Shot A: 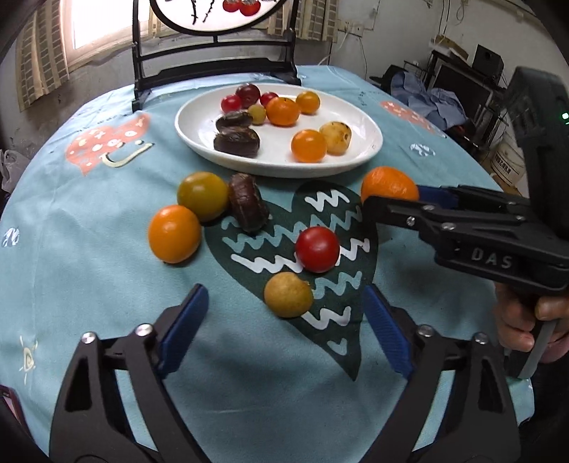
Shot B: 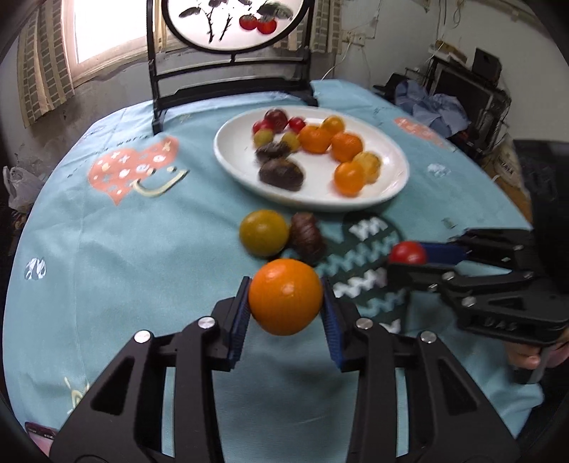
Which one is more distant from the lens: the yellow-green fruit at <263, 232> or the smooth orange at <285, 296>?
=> The yellow-green fruit.
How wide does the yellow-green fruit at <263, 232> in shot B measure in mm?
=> 40 millimeters.
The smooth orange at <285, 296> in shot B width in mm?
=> 37 millimeters.
